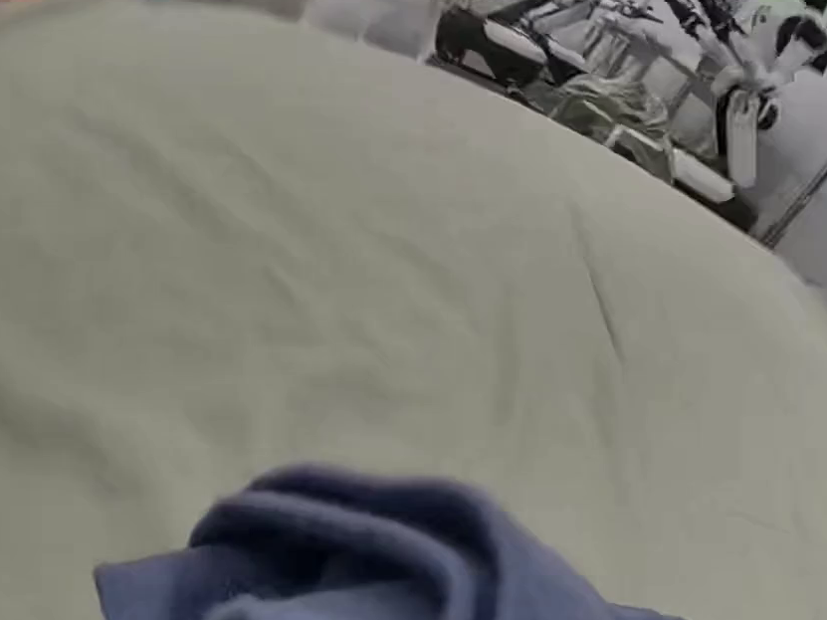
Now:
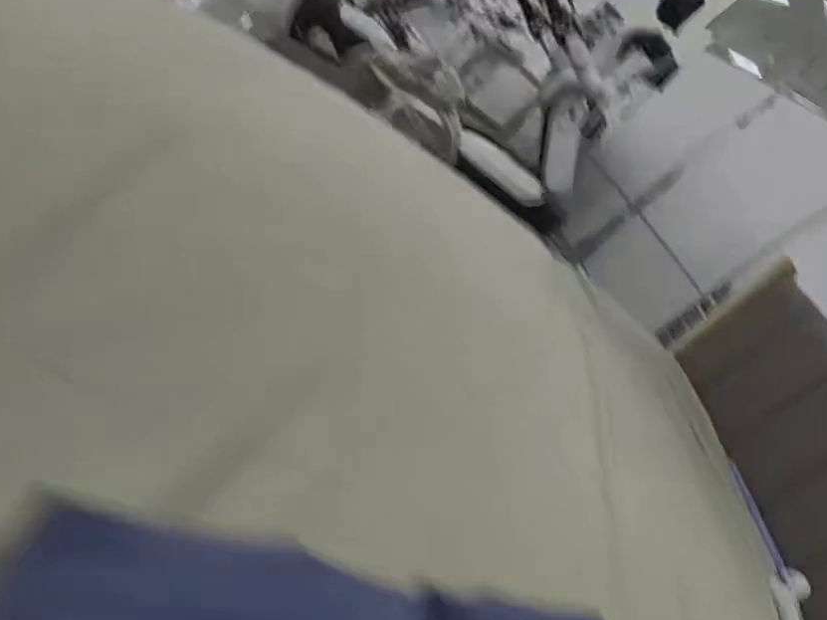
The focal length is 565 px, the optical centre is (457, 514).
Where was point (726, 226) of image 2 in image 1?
out of view
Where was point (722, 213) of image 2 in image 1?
out of view
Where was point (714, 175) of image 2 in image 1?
out of view
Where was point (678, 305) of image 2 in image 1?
out of view
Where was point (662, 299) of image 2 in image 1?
out of view
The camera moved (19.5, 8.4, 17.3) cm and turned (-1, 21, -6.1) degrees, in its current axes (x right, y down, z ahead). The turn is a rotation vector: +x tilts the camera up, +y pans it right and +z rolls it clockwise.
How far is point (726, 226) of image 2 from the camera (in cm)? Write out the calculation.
In image 1: out of view, so can't triangulate
Estimated depth ≈ 274.0 cm
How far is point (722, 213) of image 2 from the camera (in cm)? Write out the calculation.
In image 1: out of view, so can't triangulate
Estimated depth ≈ 278.6 cm
